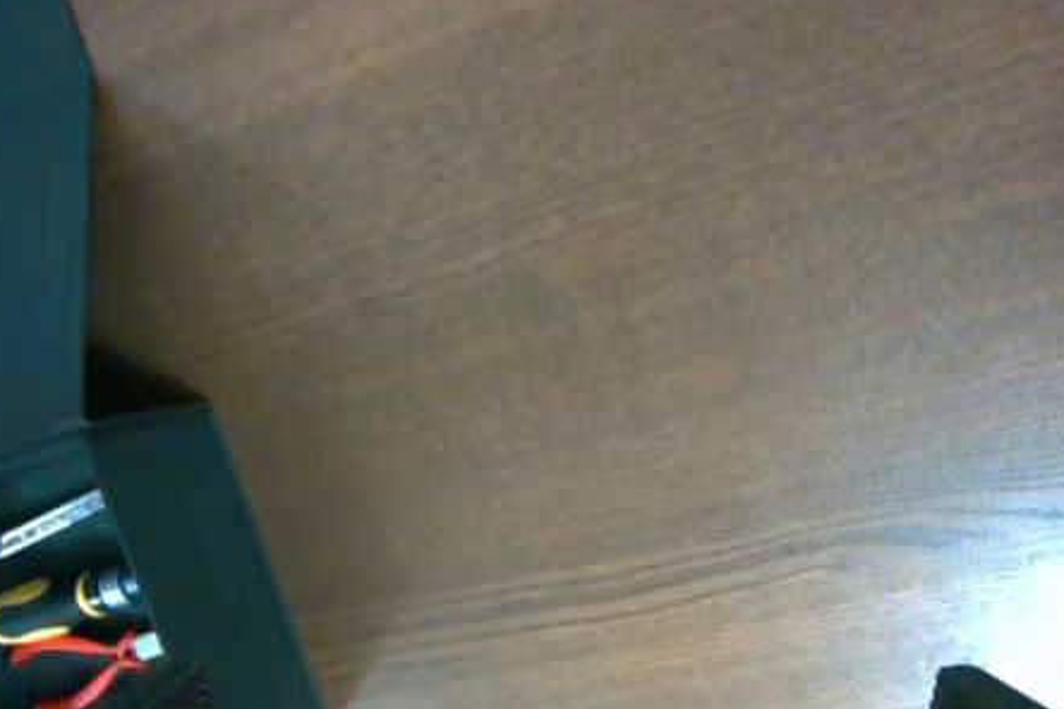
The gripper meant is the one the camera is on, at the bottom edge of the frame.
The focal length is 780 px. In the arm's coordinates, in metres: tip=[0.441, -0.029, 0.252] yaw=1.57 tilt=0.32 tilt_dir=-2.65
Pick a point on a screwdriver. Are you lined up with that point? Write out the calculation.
Screwdriver: pixel (41, 609)
Spot straight below the gripper: (664, 414)
Gap right in the image ≈ -0.305 m
Gap up in the image ≈ -0.104 m
Image right, in the arm's axes = (cos(yaw), sin(yaw)) = (cos(1.57), sin(1.57)) = (0.001, 1.000)
Image up, in the arm's axes = (-sin(yaw), cos(yaw)) = (-1.000, 0.001)
Move = gap right × image right + gap up × image up = -0.305 × (0.001, 1.000) + (-0.104) × (-1.000, 0.001) = (0.104, -0.305) m
Goal = tip + move = (0.441, -0.029) + (0.104, -0.305) = (0.545, -0.334) m
Length of the move = √(0.104² + (-0.305)²) = 0.322 m
Lined up (within 0.02 m)? 0.322 ≥ 0.02, so no
